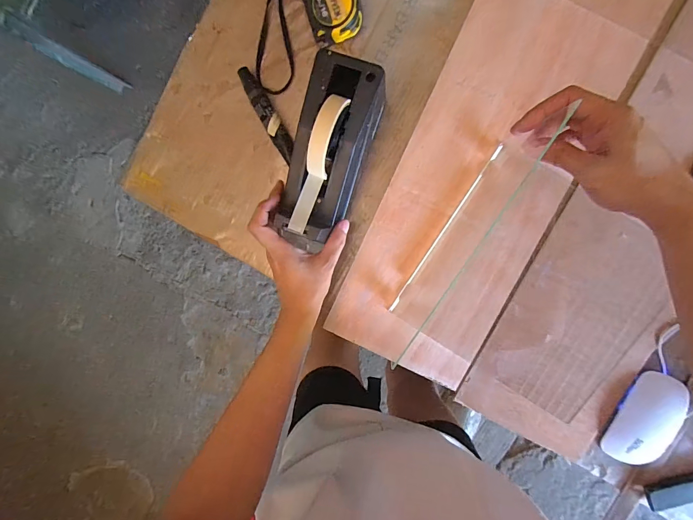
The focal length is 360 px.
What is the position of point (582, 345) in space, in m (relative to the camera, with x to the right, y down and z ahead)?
(0.307, 0.112, 0.471)

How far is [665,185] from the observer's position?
278mm

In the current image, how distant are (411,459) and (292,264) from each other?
9.86 inches

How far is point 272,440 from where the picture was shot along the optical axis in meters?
0.39

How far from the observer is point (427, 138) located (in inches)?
17.94

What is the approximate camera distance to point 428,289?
0.48 meters

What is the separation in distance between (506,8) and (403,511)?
54.2cm

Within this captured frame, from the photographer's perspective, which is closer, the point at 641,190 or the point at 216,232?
the point at 641,190

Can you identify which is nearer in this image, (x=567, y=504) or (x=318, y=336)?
(x=318, y=336)

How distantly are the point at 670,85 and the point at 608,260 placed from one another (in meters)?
0.21

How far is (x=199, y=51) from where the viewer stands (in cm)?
47.7

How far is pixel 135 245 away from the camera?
1343 millimetres

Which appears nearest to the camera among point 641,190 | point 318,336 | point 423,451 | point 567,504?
point 641,190

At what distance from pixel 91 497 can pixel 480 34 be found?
1.98 metres

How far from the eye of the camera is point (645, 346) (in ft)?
1.48

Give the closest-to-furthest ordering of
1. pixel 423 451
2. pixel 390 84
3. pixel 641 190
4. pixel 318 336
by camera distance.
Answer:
pixel 641 190 → pixel 423 451 → pixel 390 84 → pixel 318 336

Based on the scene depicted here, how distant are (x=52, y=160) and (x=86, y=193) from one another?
0.550ft

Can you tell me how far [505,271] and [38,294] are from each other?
1728 mm

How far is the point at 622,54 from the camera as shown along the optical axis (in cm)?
42.0

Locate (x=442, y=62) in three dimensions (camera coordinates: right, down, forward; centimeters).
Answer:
(11.9, -24.3, 44.6)

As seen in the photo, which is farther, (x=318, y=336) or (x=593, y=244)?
(x=318, y=336)

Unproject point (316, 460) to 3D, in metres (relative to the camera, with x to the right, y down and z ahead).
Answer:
(-0.037, 0.242, 0.438)

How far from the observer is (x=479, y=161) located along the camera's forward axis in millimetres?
447
